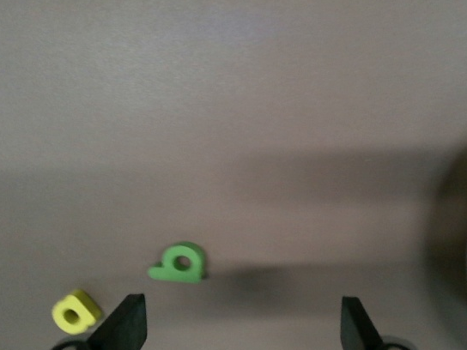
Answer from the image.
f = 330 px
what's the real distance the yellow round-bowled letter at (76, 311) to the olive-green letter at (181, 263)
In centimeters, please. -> around 7.5 cm
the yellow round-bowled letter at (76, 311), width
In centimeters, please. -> around 2.7 cm
